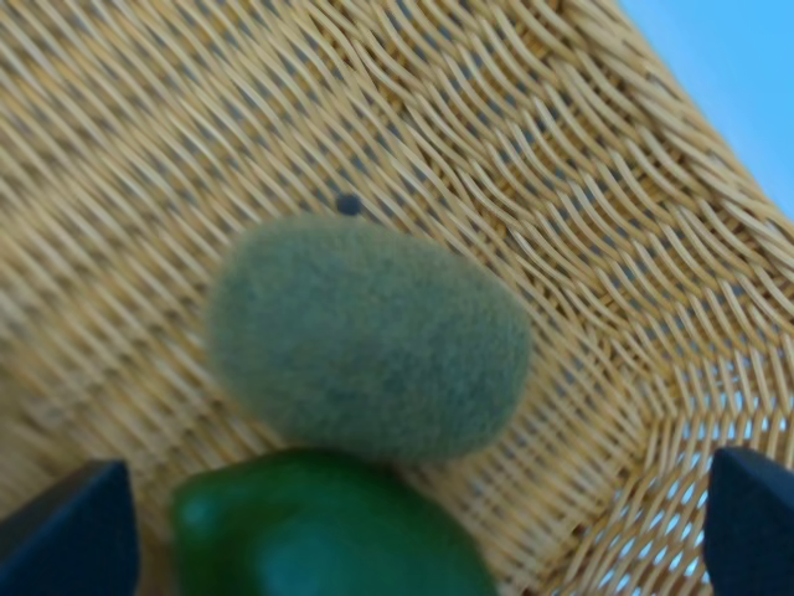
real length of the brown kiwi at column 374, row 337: 7.2 centimetres
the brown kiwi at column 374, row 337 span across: 5.1 centimetres
